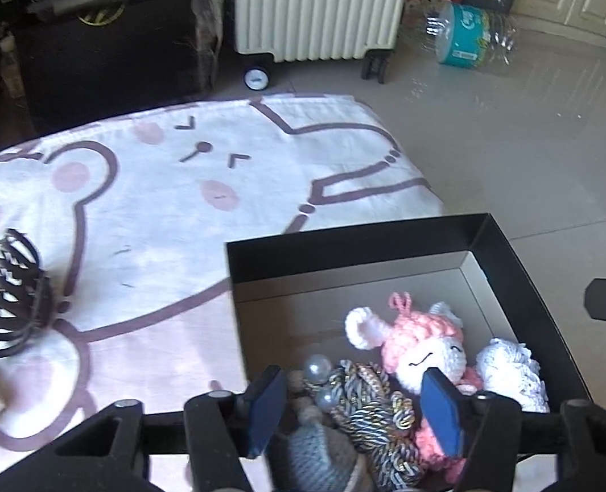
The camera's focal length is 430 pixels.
Input: Give me the range from the camera to the point at [53, 168]. (in cm) Tell me briefly.
Output: 41.4 cm.
Input: What is the Euclidean distance between the point at [393, 443] and the point at [94, 280] (cm)? Answer in a sentence.
Output: It comes to 26.5 cm.
Input: Check whether the distance from the camera to the point at [383, 457] is below 10 cm. (yes/no)
Output: no
Input: Is the point at [540, 192] further back in the scene than the point at [393, 443]? (yes/no)
Output: yes
Input: What's the distance from my viewpoint to the point at [94, 280] (cm)? Answer in a sentence.
Output: The camera is 32.6 cm from the point at [94, 280].
Input: how far apart the point at [53, 168] and the point at [383, 457]
(in cm) Tell me briefly.
Output: Roughly 43.6 cm in a straight line.
Input: Find the depth of the point at [392, 294]. (in cm) Answer in a sentence.
Output: I'd estimate 30.5 cm.
